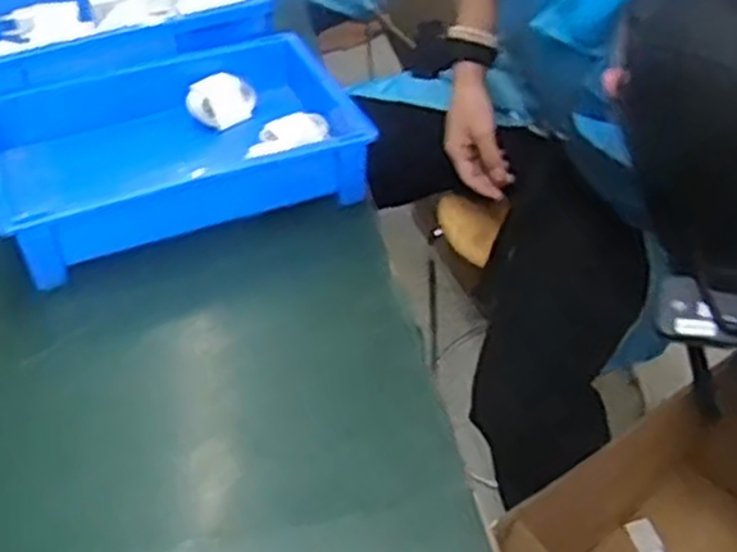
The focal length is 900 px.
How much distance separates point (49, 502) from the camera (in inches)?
22.57

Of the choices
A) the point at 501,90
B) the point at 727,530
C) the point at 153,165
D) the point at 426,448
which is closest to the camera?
the point at 426,448

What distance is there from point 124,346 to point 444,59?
0.521 m

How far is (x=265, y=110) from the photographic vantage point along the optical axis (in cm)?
89.7

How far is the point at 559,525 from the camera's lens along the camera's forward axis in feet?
3.959

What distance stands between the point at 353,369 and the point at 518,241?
0.555m

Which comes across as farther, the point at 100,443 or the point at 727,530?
the point at 727,530

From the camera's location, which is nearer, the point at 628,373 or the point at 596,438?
the point at 596,438

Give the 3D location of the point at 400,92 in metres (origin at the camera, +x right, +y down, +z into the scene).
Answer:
(0.044, -0.255, 1.239)

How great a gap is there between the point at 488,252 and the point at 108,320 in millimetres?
590

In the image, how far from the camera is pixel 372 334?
0.698 metres

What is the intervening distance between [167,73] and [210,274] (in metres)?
0.222

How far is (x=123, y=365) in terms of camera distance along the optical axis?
686mm

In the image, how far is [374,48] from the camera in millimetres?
1817

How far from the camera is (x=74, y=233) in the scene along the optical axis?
0.711 meters

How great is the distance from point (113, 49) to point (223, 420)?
401 mm

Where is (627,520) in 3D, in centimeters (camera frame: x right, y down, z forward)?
(35.2, 33.2, 121.6)

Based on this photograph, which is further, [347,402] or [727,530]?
[727,530]

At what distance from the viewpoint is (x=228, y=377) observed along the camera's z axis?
0.678 metres

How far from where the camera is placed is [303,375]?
672mm

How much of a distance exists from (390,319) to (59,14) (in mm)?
573

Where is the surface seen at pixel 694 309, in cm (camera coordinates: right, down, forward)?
(24.0, 2.5, 65.1)

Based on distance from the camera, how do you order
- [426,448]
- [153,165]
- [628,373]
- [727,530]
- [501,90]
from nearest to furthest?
1. [426,448]
2. [153,165]
3. [501,90]
4. [727,530]
5. [628,373]
